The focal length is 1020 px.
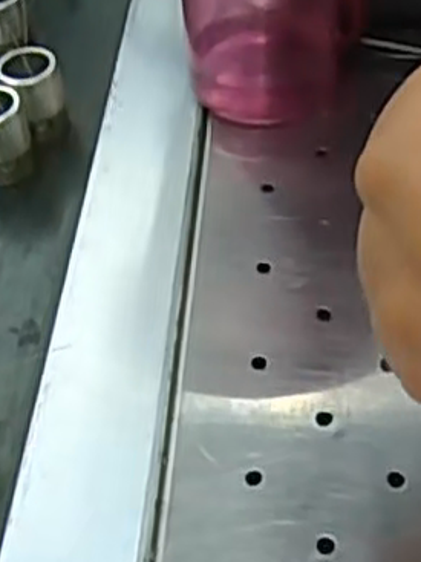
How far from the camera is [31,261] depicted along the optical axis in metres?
0.354

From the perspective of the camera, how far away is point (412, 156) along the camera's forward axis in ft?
0.555

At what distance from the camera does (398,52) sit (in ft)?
1.339

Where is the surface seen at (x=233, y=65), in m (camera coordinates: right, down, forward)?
(0.009, -0.086, 0.406)

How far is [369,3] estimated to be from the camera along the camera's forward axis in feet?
1.342

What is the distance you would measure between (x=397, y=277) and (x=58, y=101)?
23.8cm

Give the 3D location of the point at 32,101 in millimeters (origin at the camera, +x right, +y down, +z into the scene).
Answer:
(-66, -67, 385)

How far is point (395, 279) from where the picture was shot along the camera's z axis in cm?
18.0

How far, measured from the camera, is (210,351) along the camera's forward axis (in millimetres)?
314

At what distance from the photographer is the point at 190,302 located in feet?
1.067

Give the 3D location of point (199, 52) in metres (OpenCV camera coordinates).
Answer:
(-0.004, -0.091, 0.405)

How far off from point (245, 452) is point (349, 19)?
0.657 ft

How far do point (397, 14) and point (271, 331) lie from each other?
17.0 centimetres

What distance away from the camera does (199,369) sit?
310 millimetres

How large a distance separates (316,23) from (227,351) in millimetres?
164

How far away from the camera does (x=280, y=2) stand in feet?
1.351

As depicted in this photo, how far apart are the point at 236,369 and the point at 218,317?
0.064 ft

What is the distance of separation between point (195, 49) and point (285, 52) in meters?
0.037
